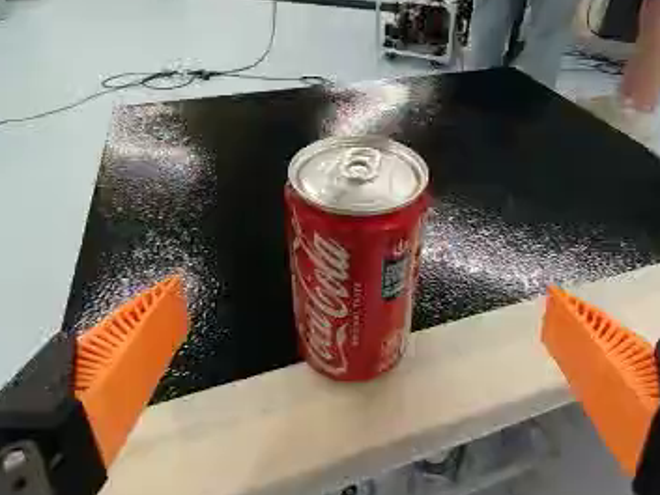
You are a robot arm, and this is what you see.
Input: need distance the spot at pixel x=459, y=202 to the spot at pixel x=455, y=180
(Unit: millimeters)
Output: roughly 29 millimetres
Input: Give the pixel coordinates of the red can. Answer unknown if you can't see it.
Output: x=358, y=271
